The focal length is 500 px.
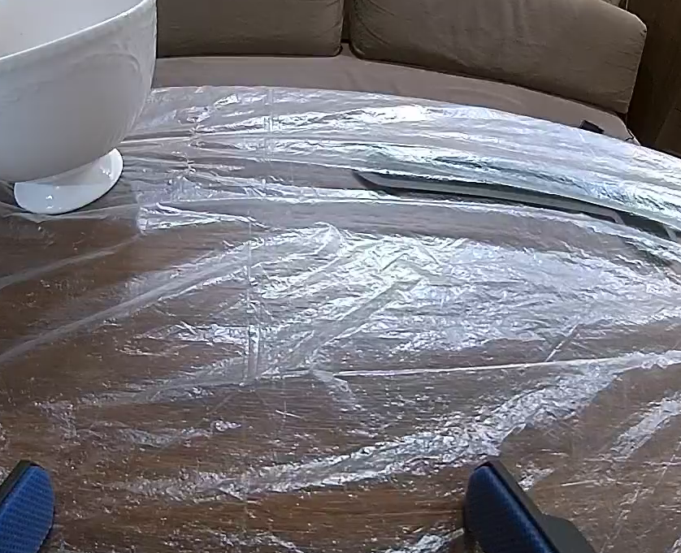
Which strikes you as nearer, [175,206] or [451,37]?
[175,206]

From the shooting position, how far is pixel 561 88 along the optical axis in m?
1.329

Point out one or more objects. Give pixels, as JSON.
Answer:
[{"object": "clear plastic sheet", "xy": [343, 326]}]

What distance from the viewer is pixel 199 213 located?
194mm

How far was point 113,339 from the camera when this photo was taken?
0.146m

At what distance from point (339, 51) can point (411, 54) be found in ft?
0.655

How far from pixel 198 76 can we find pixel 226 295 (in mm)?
1133

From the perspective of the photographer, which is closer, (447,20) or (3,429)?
(3,429)

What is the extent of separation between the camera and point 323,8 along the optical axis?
1.189 meters

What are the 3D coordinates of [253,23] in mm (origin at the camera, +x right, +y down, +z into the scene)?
(-202, -673, 1186)

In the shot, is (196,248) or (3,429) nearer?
(3,429)

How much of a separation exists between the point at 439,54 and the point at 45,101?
52.04 inches

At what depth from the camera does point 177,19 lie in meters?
1.149

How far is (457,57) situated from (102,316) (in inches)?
53.47

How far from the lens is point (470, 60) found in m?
1.284

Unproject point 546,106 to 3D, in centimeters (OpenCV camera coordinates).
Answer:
(59.8, -48.9, 128.5)

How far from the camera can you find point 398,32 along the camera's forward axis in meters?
1.244

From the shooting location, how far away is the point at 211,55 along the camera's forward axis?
1.228 metres
